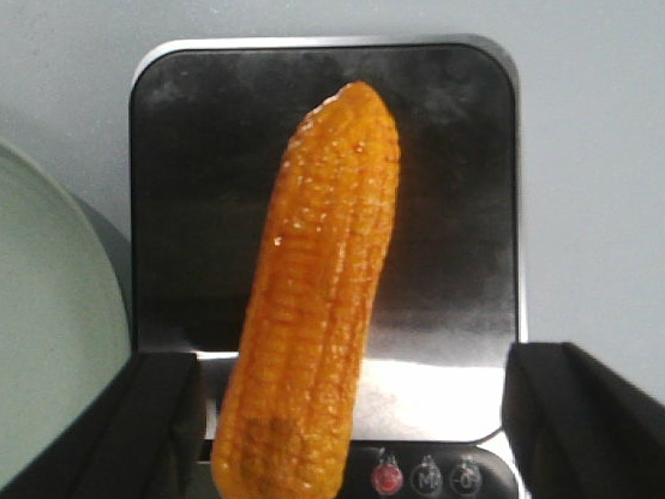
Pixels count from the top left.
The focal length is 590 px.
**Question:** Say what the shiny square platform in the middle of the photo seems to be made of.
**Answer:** Shiny metal

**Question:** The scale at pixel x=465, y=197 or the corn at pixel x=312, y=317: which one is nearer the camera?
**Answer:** the corn

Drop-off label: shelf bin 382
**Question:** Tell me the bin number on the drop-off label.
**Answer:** Bin 382

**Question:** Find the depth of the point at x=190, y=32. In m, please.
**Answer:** 0.246 m

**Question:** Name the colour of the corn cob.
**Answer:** Orange

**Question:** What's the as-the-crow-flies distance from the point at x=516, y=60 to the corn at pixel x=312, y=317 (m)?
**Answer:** 0.143 m

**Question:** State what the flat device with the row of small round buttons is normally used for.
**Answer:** It is normally used for weighing things.

